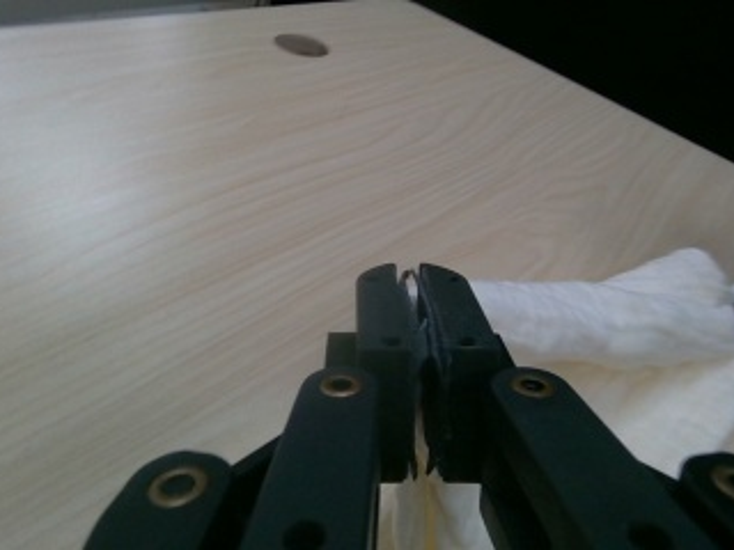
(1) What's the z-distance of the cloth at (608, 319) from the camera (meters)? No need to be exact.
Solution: About 0.23 m
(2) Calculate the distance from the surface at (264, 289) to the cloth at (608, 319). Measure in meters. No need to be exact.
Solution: About 0.16 m
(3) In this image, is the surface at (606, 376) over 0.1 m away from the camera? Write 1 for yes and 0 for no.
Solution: 1
